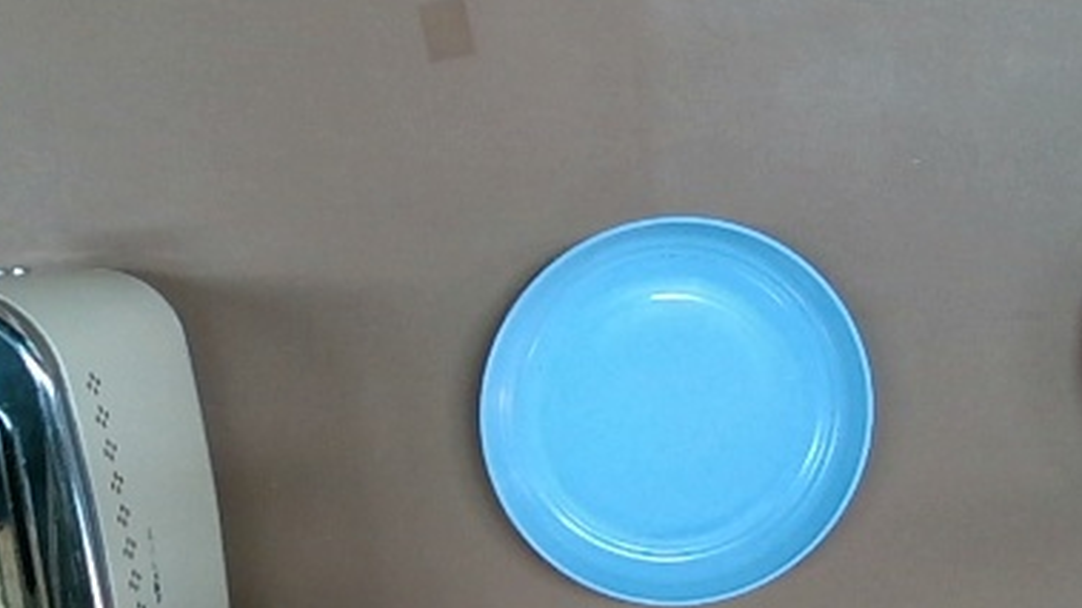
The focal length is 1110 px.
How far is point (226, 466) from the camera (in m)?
0.580
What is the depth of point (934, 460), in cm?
58.9
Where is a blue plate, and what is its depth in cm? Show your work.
Location: (680, 386)
Opposite edges: (481, 411), (872, 411)
Size in pixels = 872 - 481 = 391 px
Actual size ~ 20.0 cm
Depth = focal length * actual size / size in pixels = 1110 * 20.0 / 391 = 56.8 cm
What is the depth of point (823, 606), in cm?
59.7
